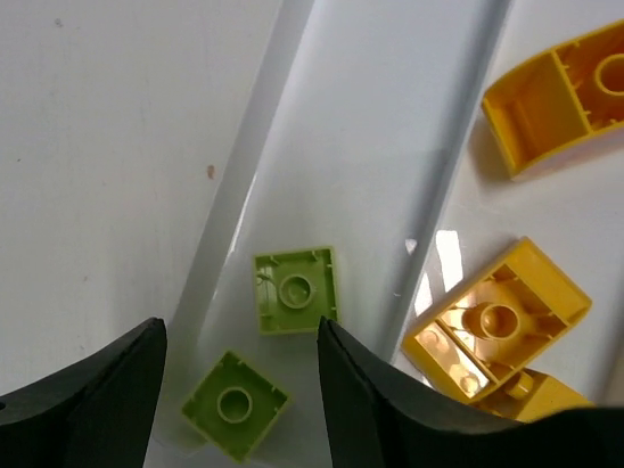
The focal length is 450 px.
With the gripper opened to 7 cm, will the small lime green plastic brick seen at (235,407) fit between the fingers? Yes.
Can you tell how far the small lime green plastic brick seen at (235,407) is from the camera? Tell me briefly. 18 cm.
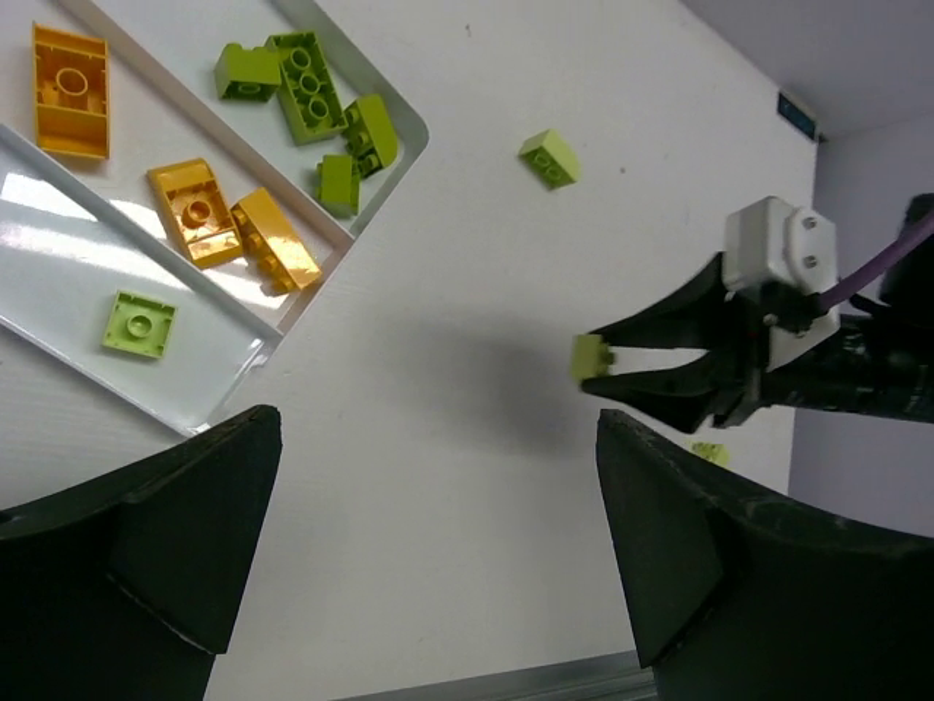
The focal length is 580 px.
With the gripper opened to 5 cm, will the lime-green brick seen at (546,152) fit between the fingers? Yes.
Can you tell how far the lime-green brick seen at (546,152) is from the camera? Tell me briefly. 48 cm.
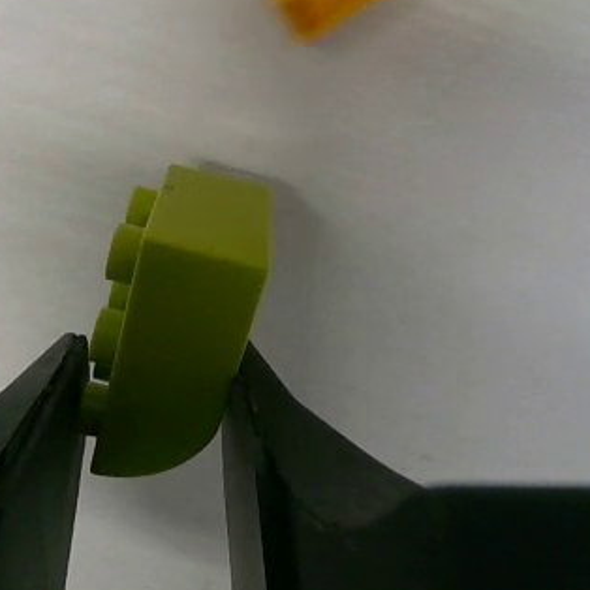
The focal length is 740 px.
With the gripper opened to 6 cm, will the green lego seen at (188,262) fit between the fingers? Yes.
Can you tell how far the green lego seen at (188,262) is from the camera? Tell me briefly. 11 cm.
